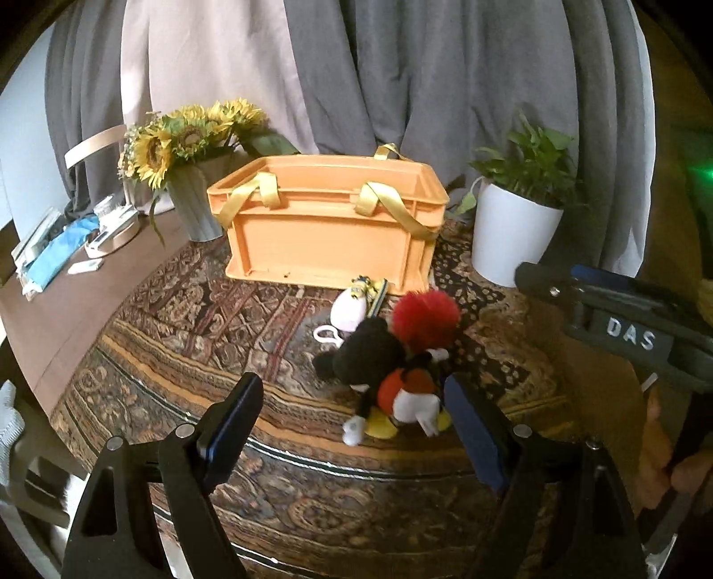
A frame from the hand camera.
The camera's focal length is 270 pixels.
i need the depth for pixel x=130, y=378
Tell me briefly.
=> 24.1 cm or so.
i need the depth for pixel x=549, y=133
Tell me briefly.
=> 27.6 cm or so.
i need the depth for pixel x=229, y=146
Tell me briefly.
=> 40.2 cm or so.
